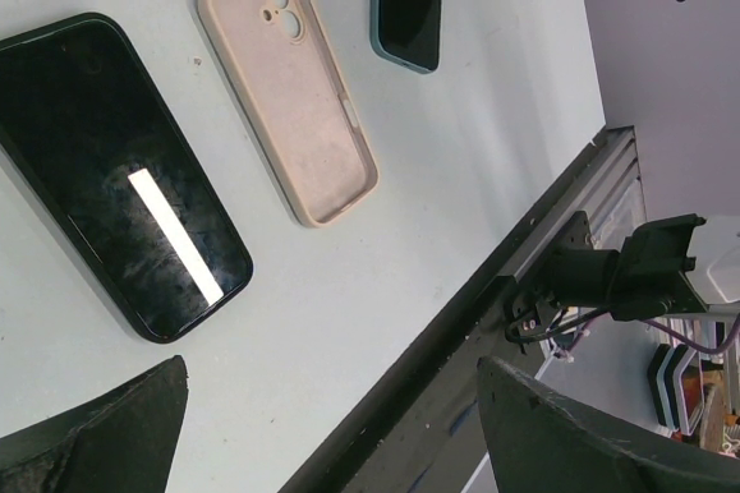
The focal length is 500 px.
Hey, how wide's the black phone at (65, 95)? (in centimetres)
approximately 7.5 cm
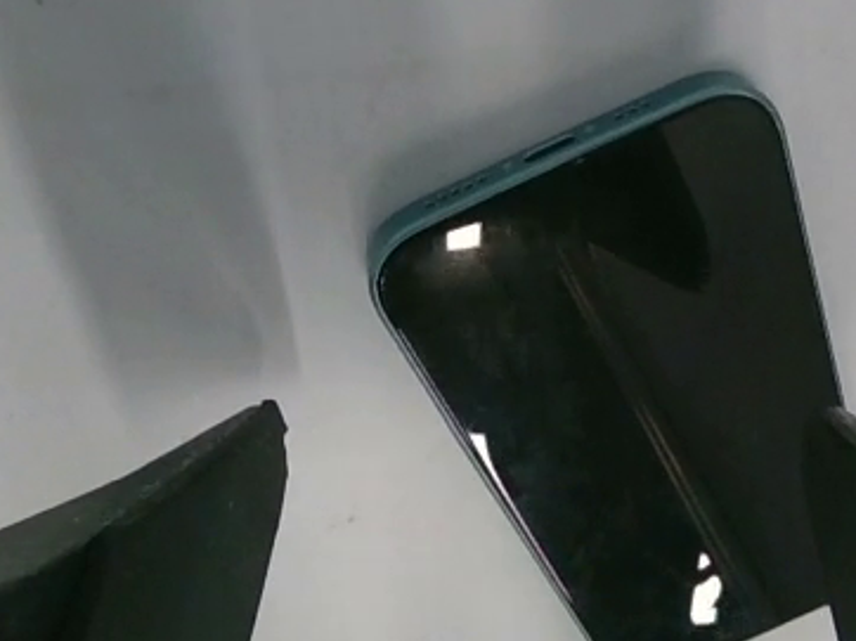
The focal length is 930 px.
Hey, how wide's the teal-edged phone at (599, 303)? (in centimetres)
approximately 7.2 cm
